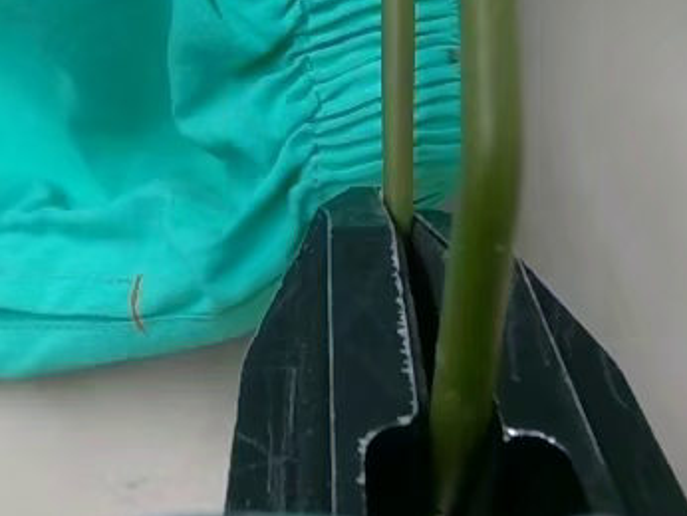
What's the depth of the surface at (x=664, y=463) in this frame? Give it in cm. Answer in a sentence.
Along the camera's viewing axis, the surface at (x=664, y=463) is 6 centimetres out.
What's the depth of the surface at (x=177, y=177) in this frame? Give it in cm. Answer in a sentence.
Along the camera's viewing axis, the surface at (x=177, y=177) is 12 centimetres out.
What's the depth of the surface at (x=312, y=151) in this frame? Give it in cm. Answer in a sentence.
Along the camera's viewing axis, the surface at (x=312, y=151) is 10 centimetres out.
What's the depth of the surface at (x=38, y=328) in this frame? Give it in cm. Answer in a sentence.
Along the camera's viewing axis, the surface at (x=38, y=328) is 13 centimetres out.
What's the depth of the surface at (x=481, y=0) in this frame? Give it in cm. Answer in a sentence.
Along the camera's viewing axis, the surface at (x=481, y=0) is 6 centimetres out.
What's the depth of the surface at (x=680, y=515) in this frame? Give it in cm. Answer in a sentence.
Along the camera's viewing axis, the surface at (x=680, y=515) is 6 centimetres out.
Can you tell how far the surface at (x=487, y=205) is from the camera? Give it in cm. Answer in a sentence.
The surface at (x=487, y=205) is at a depth of 6 centimetres.
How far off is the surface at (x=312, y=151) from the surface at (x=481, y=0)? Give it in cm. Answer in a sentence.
The distance of the surface at (x=481, y=0) from the surface at (x=312, y=151) is about 5 centimetres.
